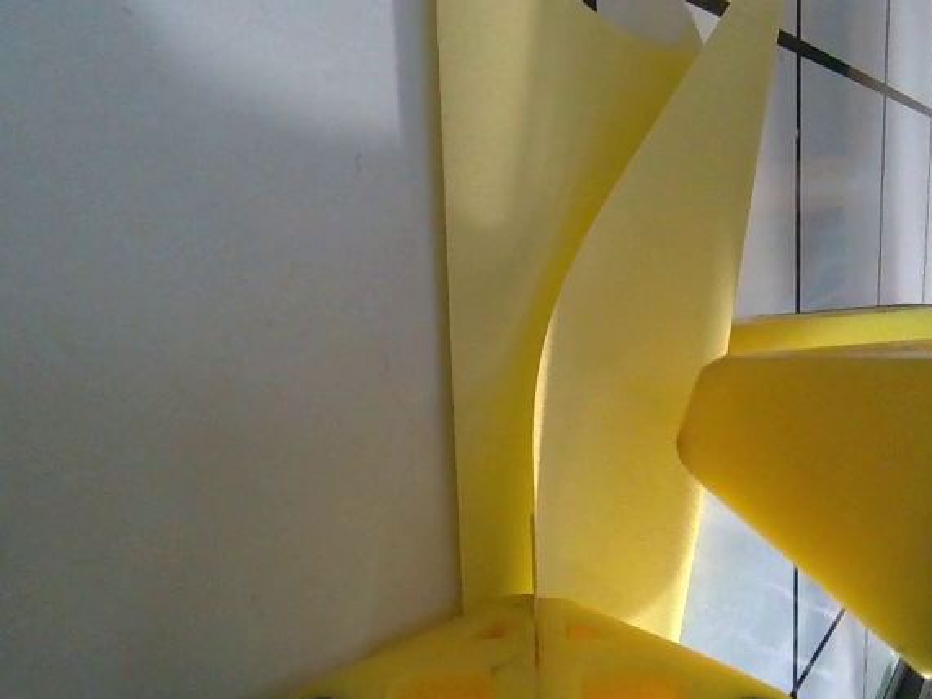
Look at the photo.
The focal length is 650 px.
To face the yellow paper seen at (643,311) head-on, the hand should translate two centimetres to the right and four centimetres up.
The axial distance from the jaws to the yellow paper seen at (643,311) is three centimetres.
